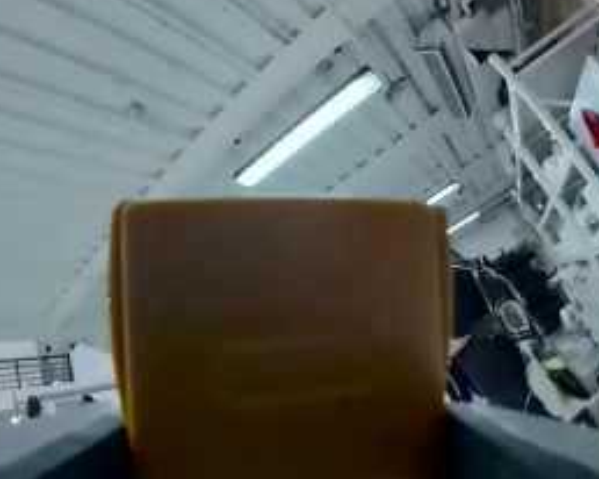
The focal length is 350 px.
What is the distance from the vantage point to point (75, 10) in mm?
1393

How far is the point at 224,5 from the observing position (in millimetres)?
1726

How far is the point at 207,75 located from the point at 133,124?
0.617 m

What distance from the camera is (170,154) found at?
8.652ft

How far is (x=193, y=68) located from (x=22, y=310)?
3892 mm

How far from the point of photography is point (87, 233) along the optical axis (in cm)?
305.3

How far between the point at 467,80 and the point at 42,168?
3.466m

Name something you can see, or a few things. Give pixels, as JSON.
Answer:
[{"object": "calculator", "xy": [279, 429]}]

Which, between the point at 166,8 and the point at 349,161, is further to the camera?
the point at 349,161

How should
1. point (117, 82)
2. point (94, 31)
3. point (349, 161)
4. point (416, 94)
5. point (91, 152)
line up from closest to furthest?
1. point (94, 31)
2. point (117, 82)
3. point (91, 152)
4. point (416, 94)
5. point (349, 161)

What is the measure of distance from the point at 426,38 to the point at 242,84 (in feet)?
4.427

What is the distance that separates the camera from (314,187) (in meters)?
4.083

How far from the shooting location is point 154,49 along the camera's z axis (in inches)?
70.73

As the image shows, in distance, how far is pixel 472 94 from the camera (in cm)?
295.6

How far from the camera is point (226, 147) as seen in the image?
2.502 m

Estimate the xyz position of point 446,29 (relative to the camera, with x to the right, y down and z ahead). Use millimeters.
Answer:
(1044, -1484, 2162)

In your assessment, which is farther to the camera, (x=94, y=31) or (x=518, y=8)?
(x=518, y=8)

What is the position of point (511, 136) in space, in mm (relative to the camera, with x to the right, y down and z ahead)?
(1526, -738, 2252)
